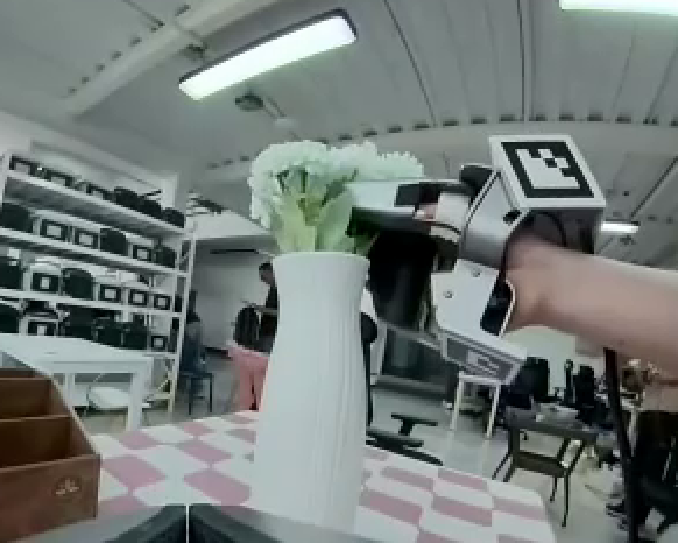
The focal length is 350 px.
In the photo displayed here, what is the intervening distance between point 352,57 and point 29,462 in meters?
2.873

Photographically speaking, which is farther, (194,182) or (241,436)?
(194,182)

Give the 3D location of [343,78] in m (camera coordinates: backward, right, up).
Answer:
(-2.723, 0.115, 1.463)

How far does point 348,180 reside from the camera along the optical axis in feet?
0.945

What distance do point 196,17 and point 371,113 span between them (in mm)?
1692

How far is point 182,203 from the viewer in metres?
3.818

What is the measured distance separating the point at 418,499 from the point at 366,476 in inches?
3.39

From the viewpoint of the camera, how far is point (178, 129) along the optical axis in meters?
3.293

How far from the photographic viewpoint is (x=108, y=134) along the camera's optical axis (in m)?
2.916

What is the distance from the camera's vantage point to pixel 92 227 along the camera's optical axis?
2.378 metres

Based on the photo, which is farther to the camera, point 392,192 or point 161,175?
point 161,175

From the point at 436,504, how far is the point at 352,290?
1.253 ft

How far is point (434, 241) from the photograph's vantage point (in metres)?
0.294

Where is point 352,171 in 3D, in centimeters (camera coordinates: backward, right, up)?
(-29.1, 1.3, 7.8)

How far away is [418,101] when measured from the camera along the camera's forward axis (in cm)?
298.1

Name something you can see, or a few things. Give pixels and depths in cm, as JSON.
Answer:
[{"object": "vase", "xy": [320, 385], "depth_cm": 22.4}, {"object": "flowers", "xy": [320, 182], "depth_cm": 28.0}]

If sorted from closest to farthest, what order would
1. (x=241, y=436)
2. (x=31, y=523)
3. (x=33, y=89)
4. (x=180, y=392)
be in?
(x=31, y=523) → (x=241, y=436) → (x=33, y=89) → (x=180, y=392)

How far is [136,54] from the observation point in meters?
2.076
